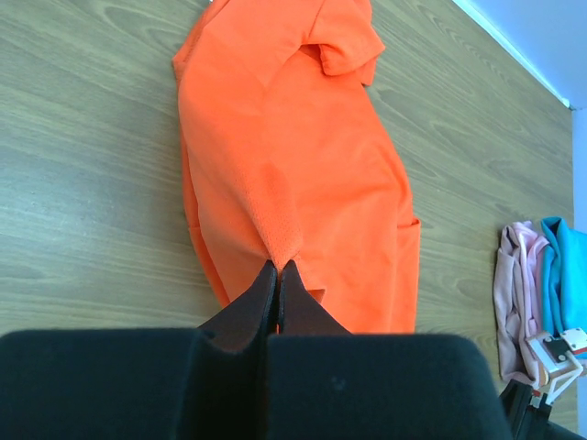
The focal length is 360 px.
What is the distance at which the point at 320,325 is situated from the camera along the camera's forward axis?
81 mm

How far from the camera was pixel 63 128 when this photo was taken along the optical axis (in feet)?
0.86

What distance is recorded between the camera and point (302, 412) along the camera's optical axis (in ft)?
0.10

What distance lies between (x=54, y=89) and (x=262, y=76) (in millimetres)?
171

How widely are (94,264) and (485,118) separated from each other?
589 mm

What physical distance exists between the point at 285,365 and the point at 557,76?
0.92m

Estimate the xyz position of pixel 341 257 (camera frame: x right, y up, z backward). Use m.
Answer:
(0.046, -0.033, -0.363)

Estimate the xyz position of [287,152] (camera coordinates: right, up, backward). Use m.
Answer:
(-0.008, 0.070, -0.352)

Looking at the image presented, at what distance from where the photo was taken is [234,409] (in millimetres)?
57

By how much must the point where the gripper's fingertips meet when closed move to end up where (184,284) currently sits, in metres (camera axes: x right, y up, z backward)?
(-0.085, -0.031, -0.145)

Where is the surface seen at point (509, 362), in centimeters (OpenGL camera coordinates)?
(30.9, -20.0, -51.3)

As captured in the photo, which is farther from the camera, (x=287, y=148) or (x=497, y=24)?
(x=497, y=24)

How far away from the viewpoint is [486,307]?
0.52 meters

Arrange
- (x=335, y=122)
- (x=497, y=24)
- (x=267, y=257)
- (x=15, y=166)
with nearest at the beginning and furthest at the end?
(x=267, y=257), (x=15, y=166), (x=335, y=122), (x=497, y=24)

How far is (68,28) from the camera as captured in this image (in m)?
0.27

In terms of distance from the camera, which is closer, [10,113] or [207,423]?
[207,423]

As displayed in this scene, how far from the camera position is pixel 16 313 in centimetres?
23.4

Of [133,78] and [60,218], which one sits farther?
[133,78]

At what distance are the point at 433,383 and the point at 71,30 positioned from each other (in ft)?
1.12

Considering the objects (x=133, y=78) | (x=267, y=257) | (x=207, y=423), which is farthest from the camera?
(x=133, y=78)

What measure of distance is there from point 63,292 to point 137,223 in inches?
2.74

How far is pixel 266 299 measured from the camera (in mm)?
101

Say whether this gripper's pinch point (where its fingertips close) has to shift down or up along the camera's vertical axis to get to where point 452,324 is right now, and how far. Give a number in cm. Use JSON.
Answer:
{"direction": "down", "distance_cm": 11.4}

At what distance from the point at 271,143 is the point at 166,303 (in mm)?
173

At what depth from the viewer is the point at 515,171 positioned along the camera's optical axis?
1.994 feet

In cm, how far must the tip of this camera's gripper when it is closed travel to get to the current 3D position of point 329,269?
21.1

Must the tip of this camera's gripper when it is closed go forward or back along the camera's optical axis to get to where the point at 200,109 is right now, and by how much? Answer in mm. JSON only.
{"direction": "forward", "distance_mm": 79}
